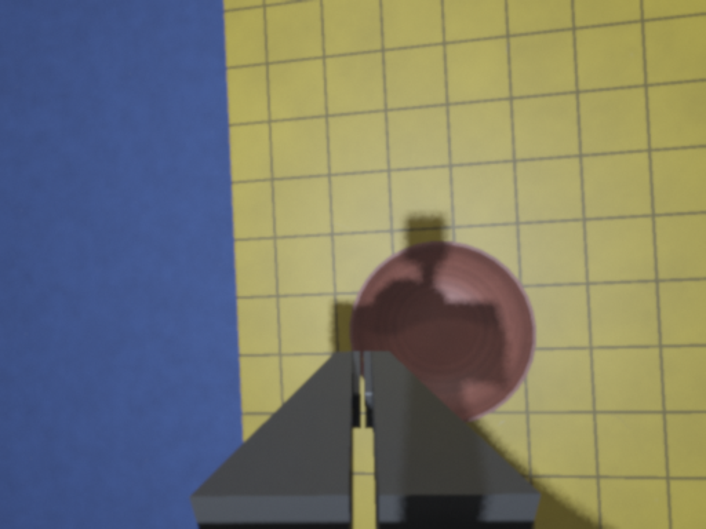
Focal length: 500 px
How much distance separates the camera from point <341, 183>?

around 487 mm

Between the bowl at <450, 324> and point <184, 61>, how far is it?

around 1294 mm

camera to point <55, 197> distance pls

around 1491 mm

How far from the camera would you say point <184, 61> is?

around 1432 mm

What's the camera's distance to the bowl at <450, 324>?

around 467 mm

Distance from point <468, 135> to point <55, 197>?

around 1430 mm

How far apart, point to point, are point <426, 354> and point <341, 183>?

around 184 mm

